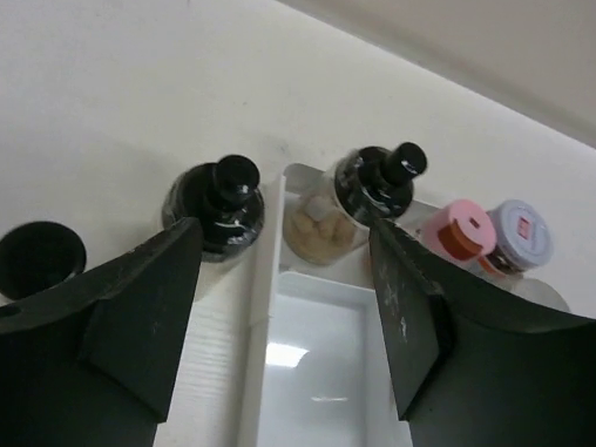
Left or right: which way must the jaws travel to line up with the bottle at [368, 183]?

Right.

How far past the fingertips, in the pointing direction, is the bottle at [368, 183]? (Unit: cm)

Approx. 11.7 centimetres.

